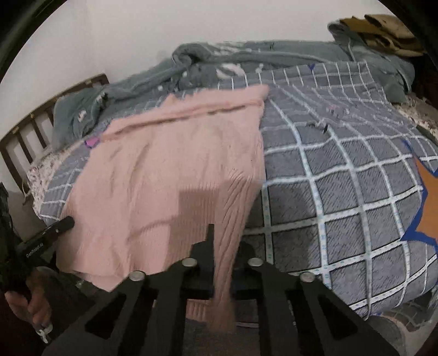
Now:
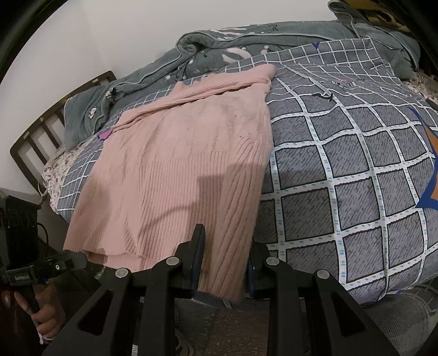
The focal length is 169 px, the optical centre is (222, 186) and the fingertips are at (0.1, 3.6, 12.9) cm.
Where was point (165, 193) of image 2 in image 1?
[154, 219]
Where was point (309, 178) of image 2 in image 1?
[300, 215]
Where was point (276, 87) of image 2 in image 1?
[269, 110]
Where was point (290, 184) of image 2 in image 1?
[281, 221]
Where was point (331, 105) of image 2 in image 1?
[325, 137]
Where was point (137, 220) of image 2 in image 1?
[125, 243]
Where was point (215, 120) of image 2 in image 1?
[207, 144]
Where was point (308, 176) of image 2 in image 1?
[299, 212]
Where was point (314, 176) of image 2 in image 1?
[305, 213]
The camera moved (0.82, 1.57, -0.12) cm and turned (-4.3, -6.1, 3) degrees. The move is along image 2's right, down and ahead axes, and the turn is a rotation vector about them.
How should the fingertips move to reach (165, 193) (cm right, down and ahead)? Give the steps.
Match in image 1: (154, 219)
Lens distortion: too large to triangulate
Depth ≈ 15.3 cm
Right of the camera = (x - centre x) × depth / focal length = (165 - 222) × 15.3 / 169 = -5.2 cm
Down from the camera = (y - centre y) × depth / focal length = (193 - 186) × 15.3 / 169 = 0.6 cm
From the fingertips = (right, down, depth) - fingertips = (-5.2, 0.6, 15.3) - (0.1, 3.6, 12.9) = (-5.3, -3.0, 2.4) cm
Between the fingers? no
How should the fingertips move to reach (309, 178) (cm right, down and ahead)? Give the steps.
Match in image 1: (300, 215)
Lens distortion: too large to triangulate
Depth ≈ 11.6 cm
Right of the camera ≈ 6.6 cm
Down from the camera ≈ -0.6 cm
From the fingertips = (right, down, depth) - fingertips = (6.6, -0.6, 11.6) - (0.1, 3.6, 12.9) = (6.5, -4.2, -1.3) cm
Between the fingers? no
